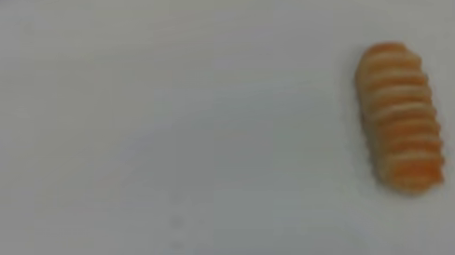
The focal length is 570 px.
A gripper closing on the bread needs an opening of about 6.5 cm.
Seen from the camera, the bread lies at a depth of 49.4 cm.
